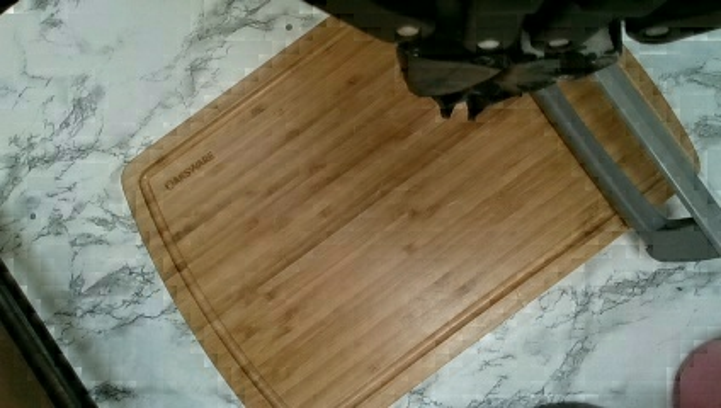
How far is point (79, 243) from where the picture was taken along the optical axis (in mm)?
461

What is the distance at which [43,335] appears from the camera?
388mm

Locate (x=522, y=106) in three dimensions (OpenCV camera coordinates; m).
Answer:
(0.128, -0.077, 0.434)

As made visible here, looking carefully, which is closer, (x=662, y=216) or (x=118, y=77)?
(x=662, y=216)

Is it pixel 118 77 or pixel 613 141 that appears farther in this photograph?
pixel 118 77

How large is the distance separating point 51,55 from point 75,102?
0.054m

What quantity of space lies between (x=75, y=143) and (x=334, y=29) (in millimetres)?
254

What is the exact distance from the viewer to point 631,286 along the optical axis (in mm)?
421

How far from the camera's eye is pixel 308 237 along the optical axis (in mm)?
438

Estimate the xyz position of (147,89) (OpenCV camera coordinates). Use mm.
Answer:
(-199, -99, 474)

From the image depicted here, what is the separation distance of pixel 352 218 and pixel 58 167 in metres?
0.271

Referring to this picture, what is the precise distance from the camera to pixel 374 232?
43.2cm

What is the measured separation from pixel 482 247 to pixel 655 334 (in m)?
0.151

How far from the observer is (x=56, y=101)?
1.580 ft

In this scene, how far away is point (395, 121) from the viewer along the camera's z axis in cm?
44.4

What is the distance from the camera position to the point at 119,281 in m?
0.452

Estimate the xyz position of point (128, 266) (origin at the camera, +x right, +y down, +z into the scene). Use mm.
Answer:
(-206, 58, 453)

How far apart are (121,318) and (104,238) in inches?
2.79

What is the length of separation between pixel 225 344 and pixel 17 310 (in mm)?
154

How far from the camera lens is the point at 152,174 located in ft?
1.510
